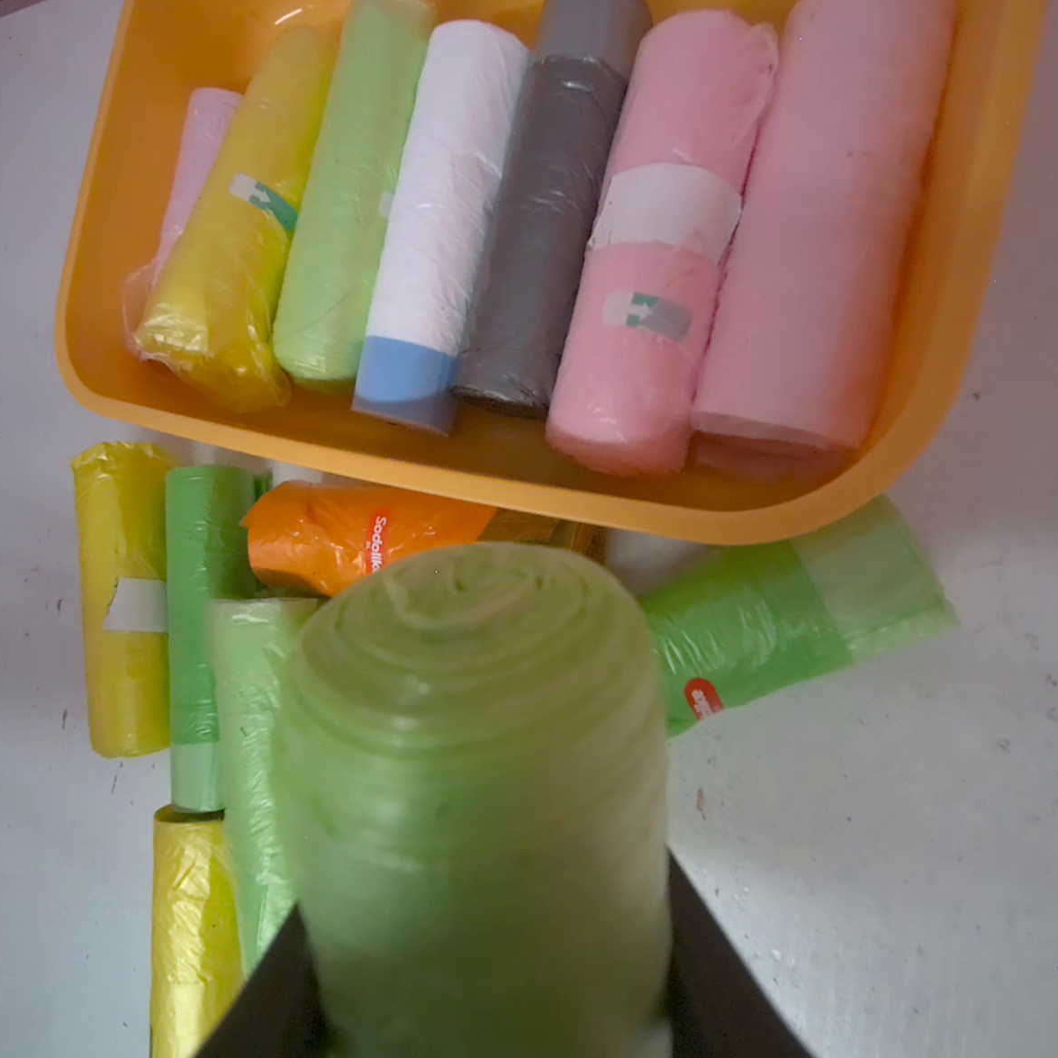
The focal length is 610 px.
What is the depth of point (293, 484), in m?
0.273
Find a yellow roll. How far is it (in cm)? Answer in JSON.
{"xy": [217, 290], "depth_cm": 25.5}
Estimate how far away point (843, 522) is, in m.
0.173
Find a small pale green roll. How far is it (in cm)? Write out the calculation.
Position in the image: (355, 163)
Edge pixels: (309, 176), (391, 194)
Apparent span = √((391 − 309)² + (194 − 176)²) = 84 px
True span ≈ 3.7 cm
Distance from the camera = focal length × true span ÷ apparent span = 610 × 3.7 ÷ 84 = 26.9 cm
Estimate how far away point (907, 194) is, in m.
0.174
